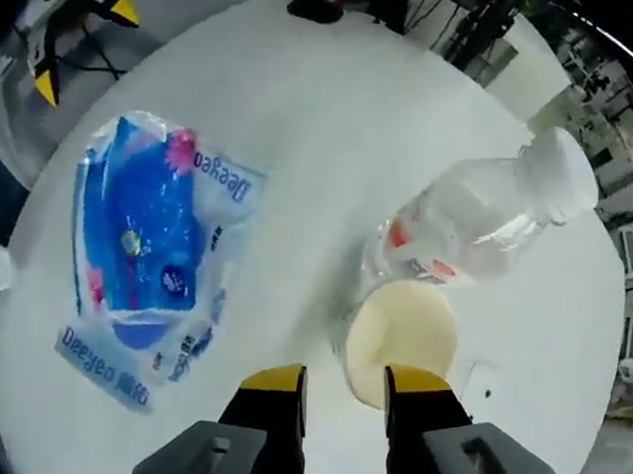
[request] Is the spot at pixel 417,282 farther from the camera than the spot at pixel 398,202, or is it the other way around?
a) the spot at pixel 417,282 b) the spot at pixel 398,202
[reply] b)
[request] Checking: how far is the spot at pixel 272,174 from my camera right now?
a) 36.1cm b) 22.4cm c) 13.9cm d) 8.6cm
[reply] b)
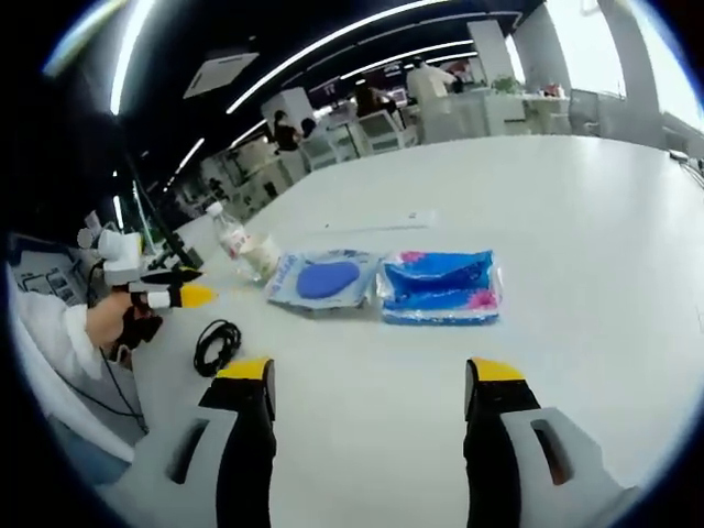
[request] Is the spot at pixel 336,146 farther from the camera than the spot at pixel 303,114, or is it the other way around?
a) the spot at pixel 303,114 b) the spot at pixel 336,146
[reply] a)
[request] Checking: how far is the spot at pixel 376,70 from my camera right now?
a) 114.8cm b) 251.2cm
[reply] b)
